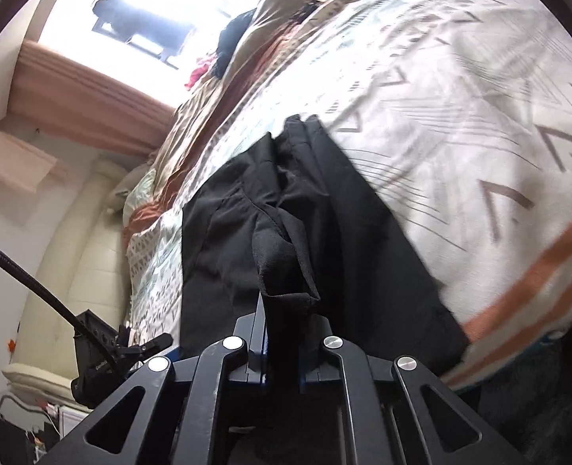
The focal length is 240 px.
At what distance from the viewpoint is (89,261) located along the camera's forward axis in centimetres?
112.9

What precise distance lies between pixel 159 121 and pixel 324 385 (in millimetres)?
1890

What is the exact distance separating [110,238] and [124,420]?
1682 mm

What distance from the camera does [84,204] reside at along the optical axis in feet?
4.520

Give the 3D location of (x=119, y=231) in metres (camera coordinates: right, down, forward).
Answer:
(-1.110, -0.007, 1.398)

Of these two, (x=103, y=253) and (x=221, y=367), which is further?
(x=103, y=253)

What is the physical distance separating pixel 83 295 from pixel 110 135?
1.201 meters

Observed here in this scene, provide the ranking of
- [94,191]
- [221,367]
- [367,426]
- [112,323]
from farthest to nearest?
[94,191], [112,323], [221,367], [367,426]

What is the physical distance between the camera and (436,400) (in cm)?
5.1

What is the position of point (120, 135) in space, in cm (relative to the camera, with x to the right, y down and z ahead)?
(-124.2, -73.0, 146.9)

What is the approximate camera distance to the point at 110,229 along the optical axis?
4.492ft

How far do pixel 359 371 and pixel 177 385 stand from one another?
5.7 centimetres

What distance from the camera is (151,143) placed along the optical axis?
62.50 inches

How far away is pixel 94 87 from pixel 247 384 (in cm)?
199.1

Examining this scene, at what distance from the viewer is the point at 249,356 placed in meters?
0.079

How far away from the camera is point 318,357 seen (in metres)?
0.082

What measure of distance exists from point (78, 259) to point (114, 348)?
55.47 inches

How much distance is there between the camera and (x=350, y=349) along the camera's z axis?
0.078 meters

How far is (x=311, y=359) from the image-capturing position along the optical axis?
80 millimetres

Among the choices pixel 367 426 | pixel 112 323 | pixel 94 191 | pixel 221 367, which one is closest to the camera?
pixel 367 426

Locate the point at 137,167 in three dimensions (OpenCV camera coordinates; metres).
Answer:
(-1.138, -0.500, 1.635)

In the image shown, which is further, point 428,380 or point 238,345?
point 238,345

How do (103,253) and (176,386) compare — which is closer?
(176,386)
